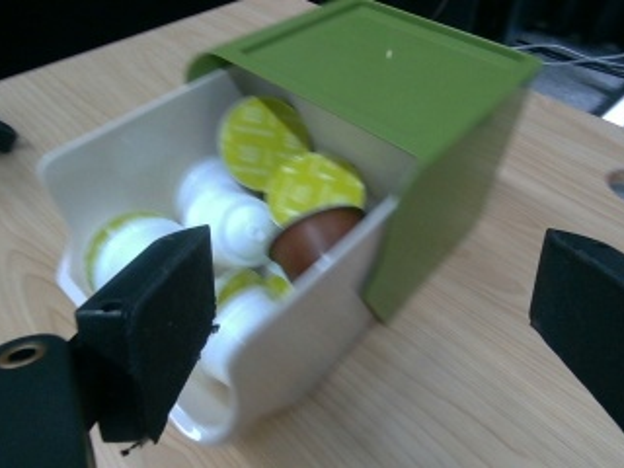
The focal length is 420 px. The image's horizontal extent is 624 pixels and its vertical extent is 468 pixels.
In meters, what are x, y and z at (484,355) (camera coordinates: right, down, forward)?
(0.103, 0.072, 0.246)

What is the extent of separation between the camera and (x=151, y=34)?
54.6 centimetres

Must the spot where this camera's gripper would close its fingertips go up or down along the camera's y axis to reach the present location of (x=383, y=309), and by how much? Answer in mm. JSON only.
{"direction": "down", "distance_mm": 34}

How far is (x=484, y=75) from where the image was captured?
0.731 ft

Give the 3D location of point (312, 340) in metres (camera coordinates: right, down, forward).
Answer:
(0.001, 0.047, 0.188)

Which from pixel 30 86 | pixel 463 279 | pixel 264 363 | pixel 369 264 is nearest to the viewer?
pixel 264 363

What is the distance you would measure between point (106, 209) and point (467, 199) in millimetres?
204

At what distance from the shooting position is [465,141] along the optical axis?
0.189 m

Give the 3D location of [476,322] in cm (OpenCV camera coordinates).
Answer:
(10.4, 5.6, 26.1)

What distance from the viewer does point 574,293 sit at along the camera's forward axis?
0.081 meters

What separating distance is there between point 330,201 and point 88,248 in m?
0.122

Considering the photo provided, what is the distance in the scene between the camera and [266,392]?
18.2 centimetres

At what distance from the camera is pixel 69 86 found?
457mm

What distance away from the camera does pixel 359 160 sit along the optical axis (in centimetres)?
23.4

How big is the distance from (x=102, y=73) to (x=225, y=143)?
33.0 centimetres

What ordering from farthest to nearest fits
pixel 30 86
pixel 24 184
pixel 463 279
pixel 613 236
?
pixel 30 86
pixel 24 184
pixel 613 236
pixel 463 279

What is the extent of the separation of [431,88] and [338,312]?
0.122m

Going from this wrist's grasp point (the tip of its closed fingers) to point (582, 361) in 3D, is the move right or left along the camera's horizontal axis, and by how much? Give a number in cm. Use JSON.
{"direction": "right", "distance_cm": 3.9}

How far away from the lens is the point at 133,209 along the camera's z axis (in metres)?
0.239

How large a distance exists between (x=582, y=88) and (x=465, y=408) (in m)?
1.803

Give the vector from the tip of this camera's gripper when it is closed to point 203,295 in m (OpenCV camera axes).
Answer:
(-0.037, 0.004, -0.022)

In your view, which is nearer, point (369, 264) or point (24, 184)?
point (369, 264)

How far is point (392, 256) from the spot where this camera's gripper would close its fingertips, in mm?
91

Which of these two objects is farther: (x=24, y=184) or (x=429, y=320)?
(x=24, y=184)

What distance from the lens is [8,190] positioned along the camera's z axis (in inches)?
13.68

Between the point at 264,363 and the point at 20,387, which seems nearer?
the point at 20,387

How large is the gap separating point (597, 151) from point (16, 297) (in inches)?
18.84
